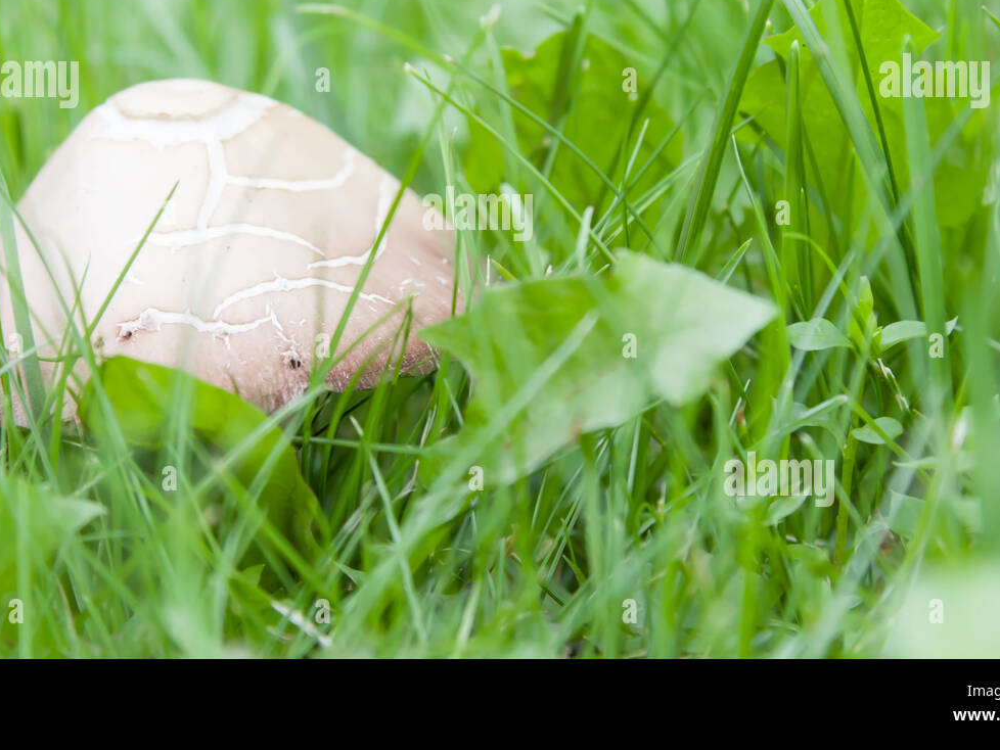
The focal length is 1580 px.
From where the picture was taken, point (319, 311) is about 23.6 centimeters away.
The mushroom seen at (212, 250) lies at roughly 24.5 centimeters from the camera.
The estimated depth of the broad green leaf seen at (585, 356) from the camera is 21.8 centimeters.
